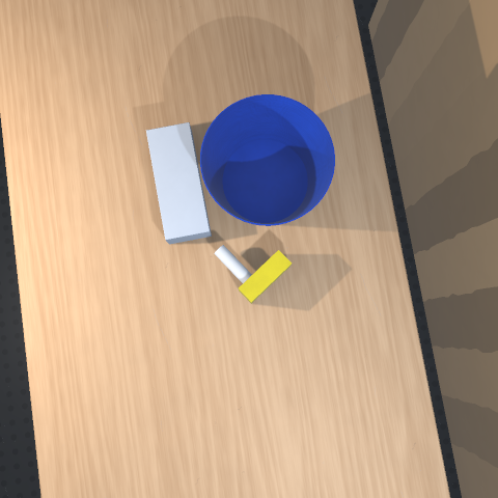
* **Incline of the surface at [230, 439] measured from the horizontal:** 0°
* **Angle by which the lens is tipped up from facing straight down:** 8°
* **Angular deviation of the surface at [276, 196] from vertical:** 90°
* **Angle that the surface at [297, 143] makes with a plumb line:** 12°
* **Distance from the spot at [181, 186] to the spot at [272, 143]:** 18 cm
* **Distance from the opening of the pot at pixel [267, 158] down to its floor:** 13 cm
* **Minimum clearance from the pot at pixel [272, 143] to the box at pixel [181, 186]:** 2 cm
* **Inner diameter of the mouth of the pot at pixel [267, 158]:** 19 cm
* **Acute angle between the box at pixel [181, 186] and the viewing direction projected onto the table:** 11°
